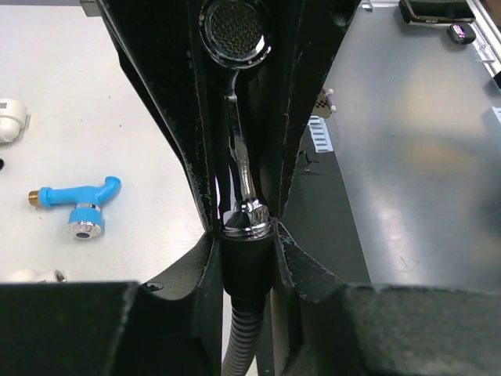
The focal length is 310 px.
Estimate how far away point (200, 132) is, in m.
0.090
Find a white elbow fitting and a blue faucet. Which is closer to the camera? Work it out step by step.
White elbow fitting: at (12, 110), depth: about 42.7 cm
Blue faucet: at (86, 217), depth: about 37.2 cm
Depths: 37.2 < 42.7
Closer: blue faucet
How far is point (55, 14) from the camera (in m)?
0.550
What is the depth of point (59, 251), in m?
0.385
